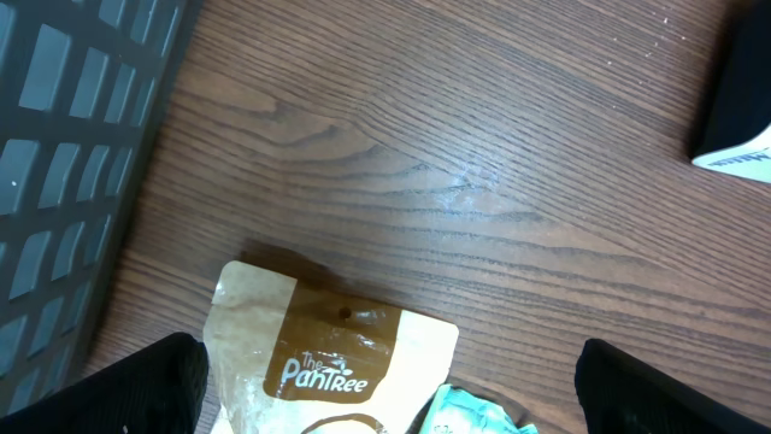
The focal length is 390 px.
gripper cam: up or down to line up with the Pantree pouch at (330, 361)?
down

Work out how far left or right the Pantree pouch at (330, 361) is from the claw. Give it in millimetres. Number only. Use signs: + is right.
-32

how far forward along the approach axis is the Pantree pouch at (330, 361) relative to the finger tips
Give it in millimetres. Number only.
97

